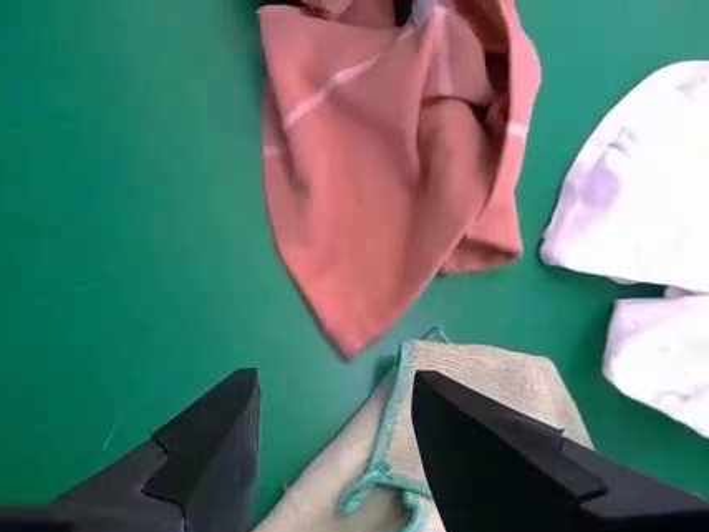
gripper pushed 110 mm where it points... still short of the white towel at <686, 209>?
Yes
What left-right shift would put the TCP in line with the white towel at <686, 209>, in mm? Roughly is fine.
Right by 226 mm
